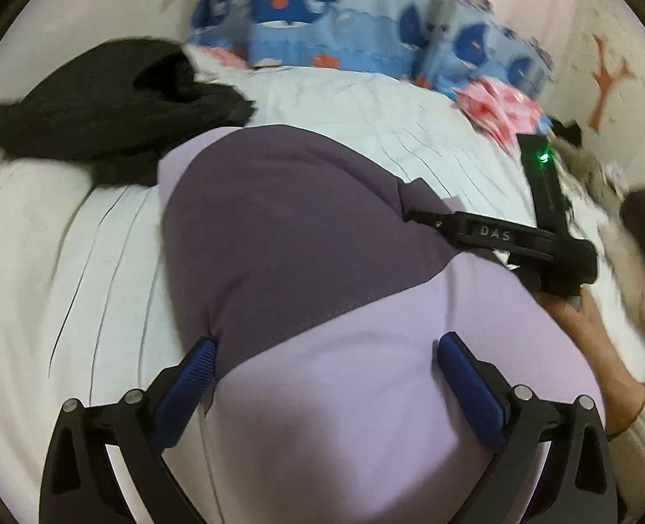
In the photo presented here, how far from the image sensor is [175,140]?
355 millimetres

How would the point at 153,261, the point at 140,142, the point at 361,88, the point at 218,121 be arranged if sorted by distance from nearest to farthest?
the point at 153,261 < the point at 140,142 < the point at 218,121 < the point at 361,88

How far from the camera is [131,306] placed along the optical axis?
8.39 inches

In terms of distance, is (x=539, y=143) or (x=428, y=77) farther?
(x=428, y=77)

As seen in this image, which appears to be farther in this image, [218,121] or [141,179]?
[218,121]

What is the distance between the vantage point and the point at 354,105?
61.6 centimetres

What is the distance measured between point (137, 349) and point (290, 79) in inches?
32.00

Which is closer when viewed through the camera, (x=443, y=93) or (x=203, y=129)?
(x=203, y=129)

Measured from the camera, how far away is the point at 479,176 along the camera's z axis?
48.4cm

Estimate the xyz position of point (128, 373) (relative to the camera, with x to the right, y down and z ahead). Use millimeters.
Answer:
(-166, 93, 169)

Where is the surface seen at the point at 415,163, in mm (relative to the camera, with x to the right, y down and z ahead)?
(173, -185, 459)

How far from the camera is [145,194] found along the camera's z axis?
321 mm

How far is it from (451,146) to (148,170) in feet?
2.102

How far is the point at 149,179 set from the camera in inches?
13.18

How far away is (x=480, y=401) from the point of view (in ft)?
0.244

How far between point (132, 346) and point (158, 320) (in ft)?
0.120

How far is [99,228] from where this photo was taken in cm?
26.6

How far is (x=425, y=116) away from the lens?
640 mm

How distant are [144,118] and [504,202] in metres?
0.661

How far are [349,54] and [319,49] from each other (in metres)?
0.114

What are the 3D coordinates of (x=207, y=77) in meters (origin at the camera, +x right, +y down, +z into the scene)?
(-0.347, -0.558, 0.609)

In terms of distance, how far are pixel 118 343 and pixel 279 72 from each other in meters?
0.875

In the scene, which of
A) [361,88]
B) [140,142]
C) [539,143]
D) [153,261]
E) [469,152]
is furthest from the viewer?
[361,88]
